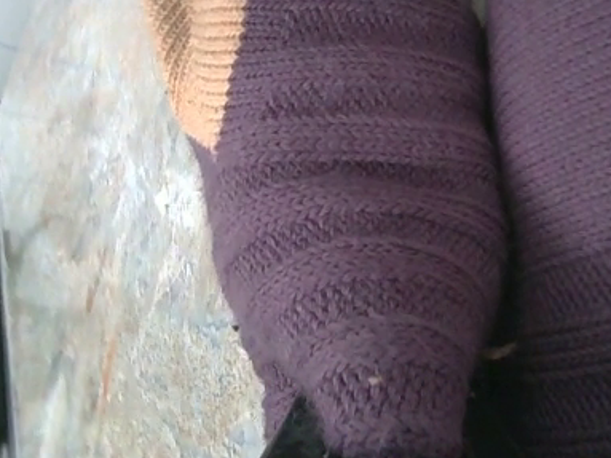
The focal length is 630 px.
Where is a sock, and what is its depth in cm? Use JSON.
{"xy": [358, 225], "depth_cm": 7.9}
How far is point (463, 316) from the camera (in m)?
0.08
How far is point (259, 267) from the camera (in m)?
0.08
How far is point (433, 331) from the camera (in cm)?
7.4
